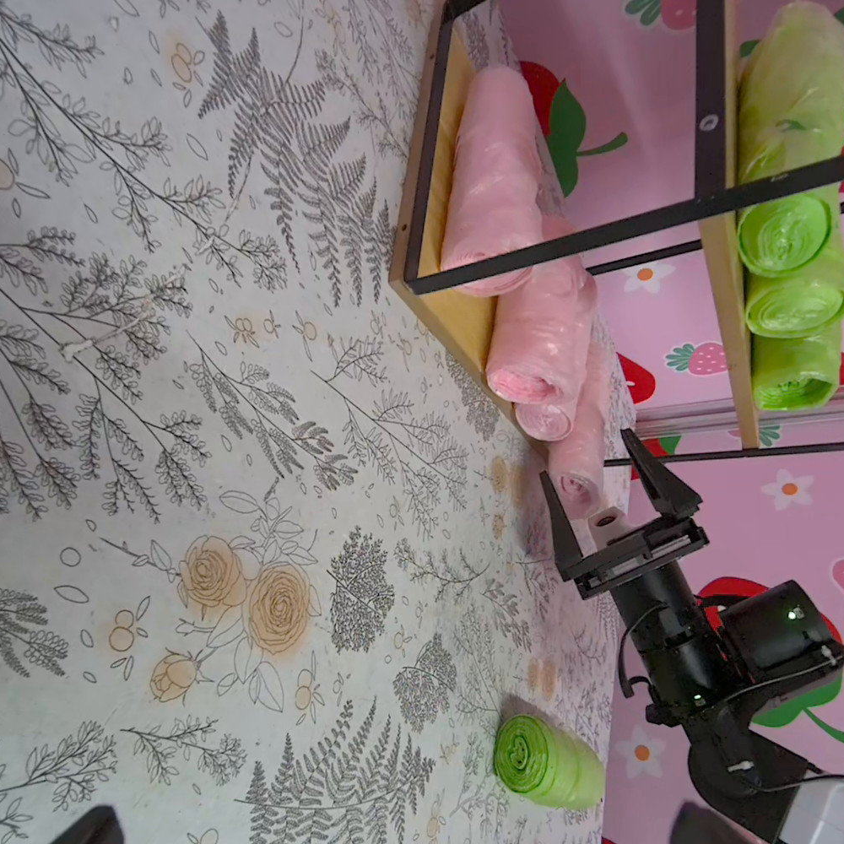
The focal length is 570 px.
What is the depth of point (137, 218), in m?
0.204
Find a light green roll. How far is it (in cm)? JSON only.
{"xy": [798, 66], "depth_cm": 30.0}
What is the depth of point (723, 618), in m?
0.424
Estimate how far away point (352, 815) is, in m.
0.292
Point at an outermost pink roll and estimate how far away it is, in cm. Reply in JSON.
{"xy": [494, 217], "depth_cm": 33.7}
